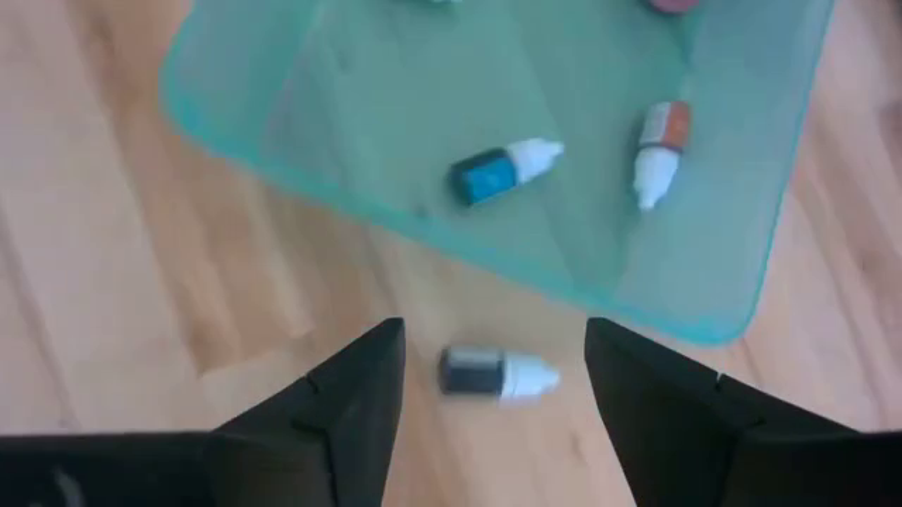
Q: Give me the longest visible dimension of the small bottle at [665, 133].
1. 1.9 inches 2. 5.3 inches 3. 3.2 inches
A: 1
Q: What width must the gripper clear to close on the small bottle at [665, 133]?
1. 1.5 inches 2. 0.7 inches
A: 2
Q: Estimate the real-world distance between the green tray at [343, 92] and the small bottle at [665, 133].
1. 7.9 inches 2. 5.5 inches
A: 2
Q: How far into the scene is the small bottle at [665, 133], counting from the camera?
1. 22.7 inches 2. 13.3 inches 3. 7.7 inches 4. 39.0 inches
A: 3
